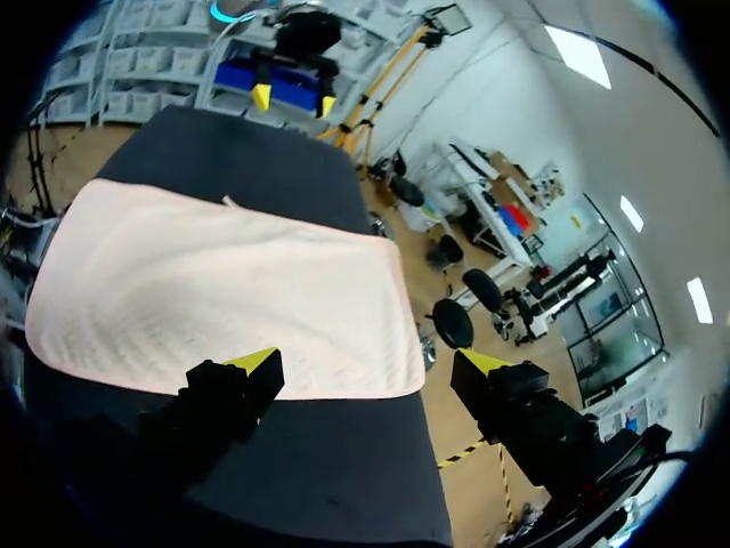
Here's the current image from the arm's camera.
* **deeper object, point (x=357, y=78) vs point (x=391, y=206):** point (x=391, y=206)
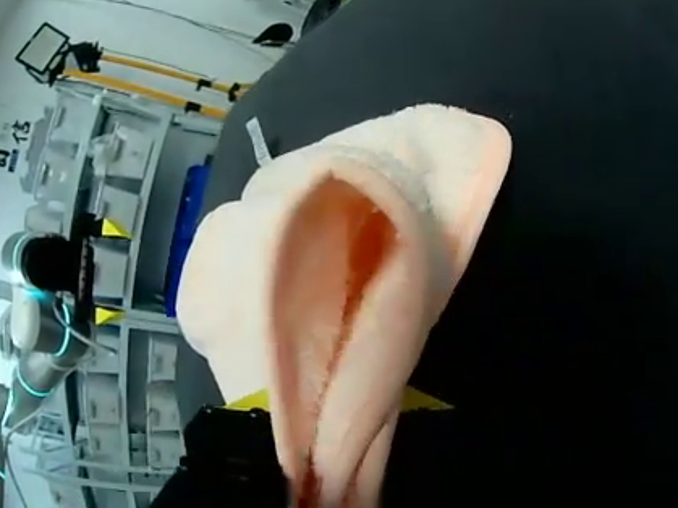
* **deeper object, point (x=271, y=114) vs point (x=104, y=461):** point (x=104, y=461)
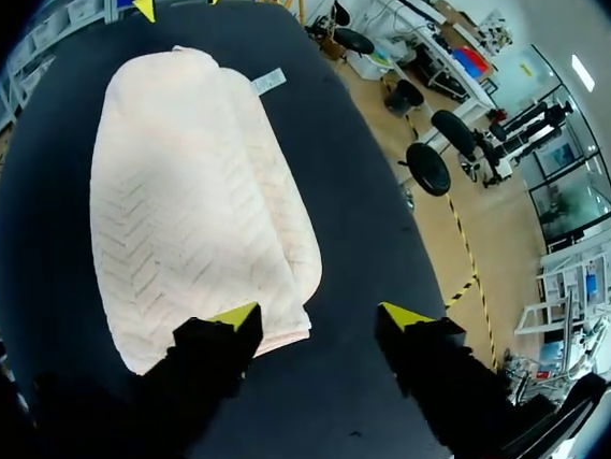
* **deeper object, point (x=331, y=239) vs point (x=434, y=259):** point (x=434, y=259)
